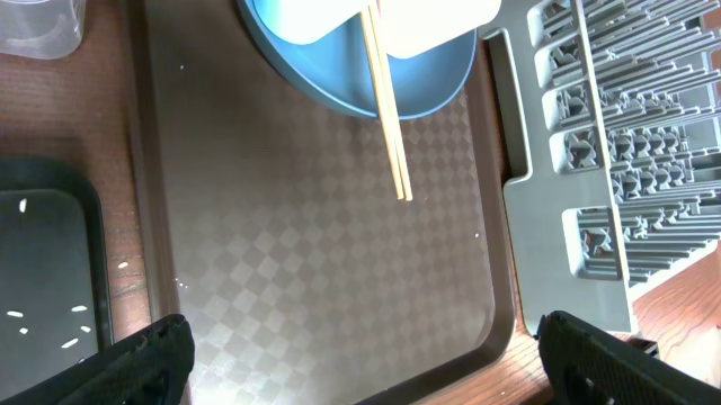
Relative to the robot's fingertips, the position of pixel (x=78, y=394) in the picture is lower.
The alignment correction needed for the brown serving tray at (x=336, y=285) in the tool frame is 20 mm left and 101 mm down.
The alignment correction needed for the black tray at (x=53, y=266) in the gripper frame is 159 mm left and 39 mm down.
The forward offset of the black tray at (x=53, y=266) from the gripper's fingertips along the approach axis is 82 mm.
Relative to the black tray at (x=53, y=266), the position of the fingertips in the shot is lower.
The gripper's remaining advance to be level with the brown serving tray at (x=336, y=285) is 145 mm.
